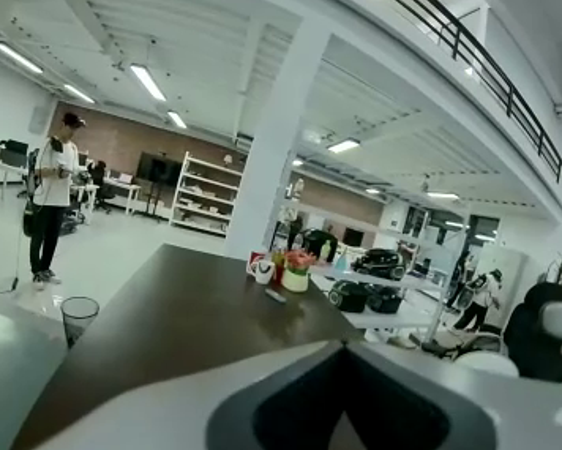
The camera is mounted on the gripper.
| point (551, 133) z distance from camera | 100 inches. |
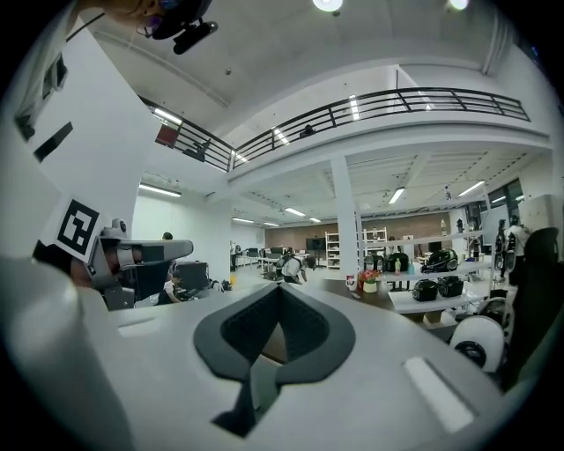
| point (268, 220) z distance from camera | 220 inches. |
